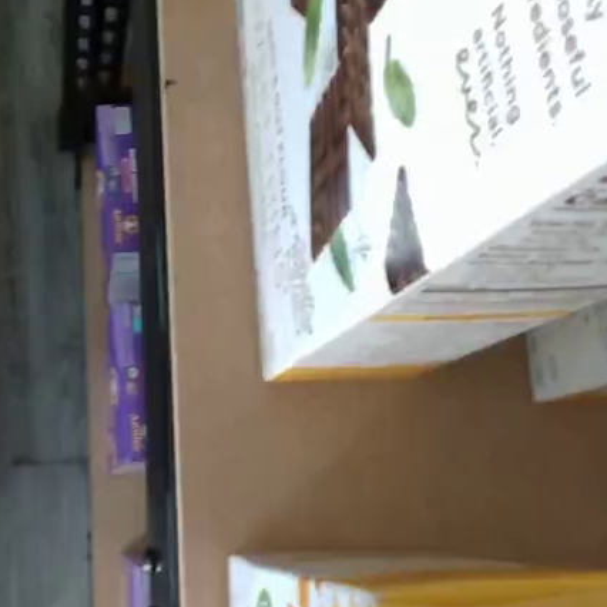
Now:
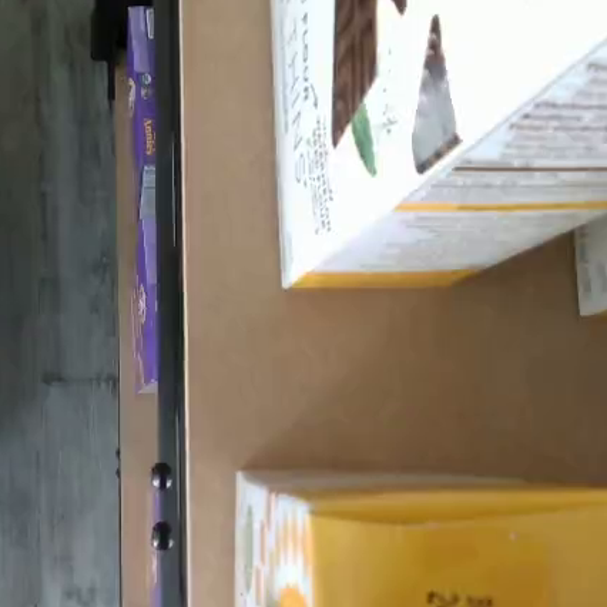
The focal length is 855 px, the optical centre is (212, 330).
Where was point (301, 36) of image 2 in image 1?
[277, 161]
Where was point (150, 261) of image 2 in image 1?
[121, 345]
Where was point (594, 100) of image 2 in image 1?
[538, 244]
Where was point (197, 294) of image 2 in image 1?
[186, 388]
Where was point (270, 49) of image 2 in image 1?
[246, 165]
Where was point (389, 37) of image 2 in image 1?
[361, 177]
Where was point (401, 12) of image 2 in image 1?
[371, 158]
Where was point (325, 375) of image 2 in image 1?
[307, 461]
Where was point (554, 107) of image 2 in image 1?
[505, 249]
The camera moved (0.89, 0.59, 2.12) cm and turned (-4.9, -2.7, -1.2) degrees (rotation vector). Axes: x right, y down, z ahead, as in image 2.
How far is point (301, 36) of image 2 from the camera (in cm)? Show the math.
Match in image 1: (277, 161)
Lens distortion: small
With the camera's turn undone = (277, 161) rotated by (4.9, 2.7, 1.2) degrees = (324, 84)
Disparity in y = 84 - 36 = 48 px
Pixels from centre = 84 - 330 = -246 px
Depth = (focal length * move down - pixels from centre * move ahead) / disparity = (855 * 0.59 - (-246) * 2.12) / 48 = (504.45 - (-521.52)) / 48 = 1025.97 / 48 = 21.4 cm
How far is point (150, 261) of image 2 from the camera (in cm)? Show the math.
Match in image 1: (121, 345)
Lens distortion: small
With the camera's turn undone = (121, 345) rotated by (4.9, 2.7, 1.2) degrees = (162, 270)
Disparity in x = 162 - 150 = 12 px
Pixels from centre = 162 - 212 = -50 px
Depth = (focal length * move right - pixels from centre * move ahead) / disparity = (855 * 0.89 - (-50) * 2.12) / 12 = (760.95 - (-106)) / 12 = 866.95 / 12 = 72.2 cm
